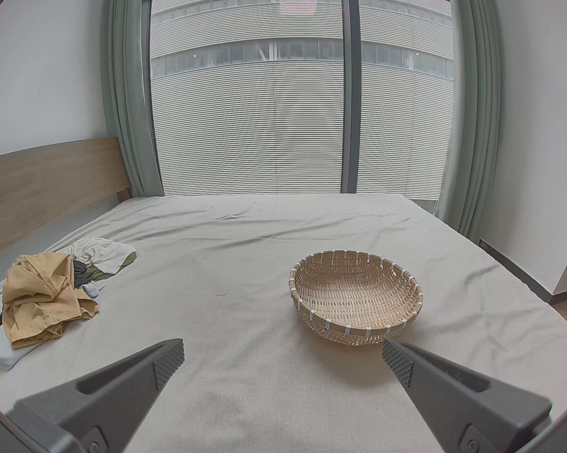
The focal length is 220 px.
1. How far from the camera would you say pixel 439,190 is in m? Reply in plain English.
The camera sees pixel 439,190 at a depth of 1.4 m.
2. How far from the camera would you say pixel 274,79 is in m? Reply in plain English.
The camera sees pixel 274,79 at a depth of 1.3 m.
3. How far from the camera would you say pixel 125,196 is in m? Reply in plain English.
The camera sees pixel 125,196 at a depth of 1.4 m.
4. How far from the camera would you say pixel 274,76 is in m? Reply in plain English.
The camera sees pixel 274,76 at a depth of 1.3 m.
